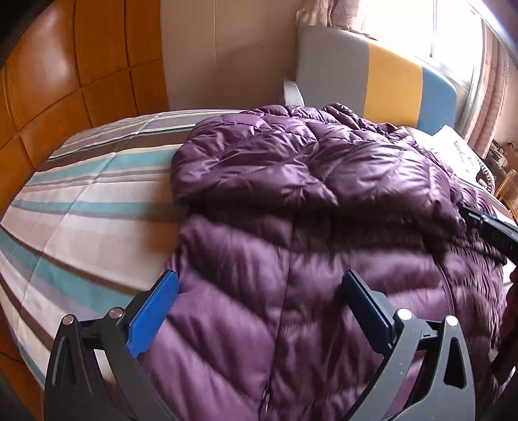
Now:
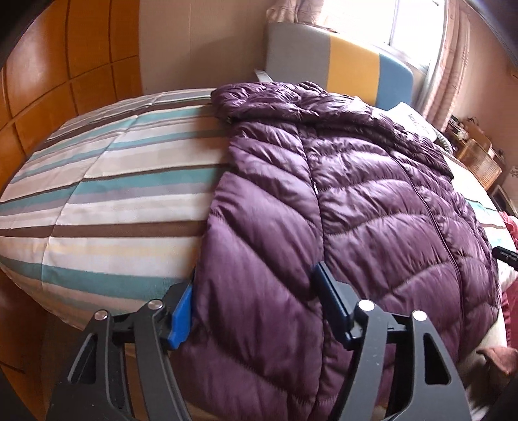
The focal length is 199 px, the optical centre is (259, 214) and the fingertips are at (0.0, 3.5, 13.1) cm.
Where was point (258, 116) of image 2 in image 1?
[223, 203]
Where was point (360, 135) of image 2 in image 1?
[406, 231]
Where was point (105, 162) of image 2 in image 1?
[61, 233]
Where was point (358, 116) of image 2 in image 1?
[410, 200]
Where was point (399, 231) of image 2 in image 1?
out of view
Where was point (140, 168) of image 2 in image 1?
[82, 263]
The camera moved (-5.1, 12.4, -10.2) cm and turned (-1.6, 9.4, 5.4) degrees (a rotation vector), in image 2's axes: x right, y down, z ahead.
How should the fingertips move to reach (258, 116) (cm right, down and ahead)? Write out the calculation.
In image 1: (223, 203)
Lens distortion: too large to triangulate
Depth by eye ≈ 24.7 cm
Right of the camera ≈ -0.1 cm
Down from the camera ≈ -13.3 cm
From the fingertips = (right, down, depth) - fingertips = (-0.1, -13.3, 24.7) - (0.0, 3.5, 13.1) = (-0.1, -16.8, 11.6) cm
If I closed now, would that point be between the fingertips? no
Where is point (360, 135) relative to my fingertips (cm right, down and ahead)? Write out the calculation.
In image 1: (406, 231)
Lens distortion: too large to triangulate
Depth by eye ≈ 26.3 cm
Right of the camera ≈ 15.8 cm
Down from the camera ≈ -12.3 cm
From the fingertips = (right, down, depth) - fingertips = (15.8, -12.3, 26.3) - (0.0, 3.5, 13.1) = (15.8, -15.8, 13.2) cm
If I closed now, would that point be between the fingertips? no
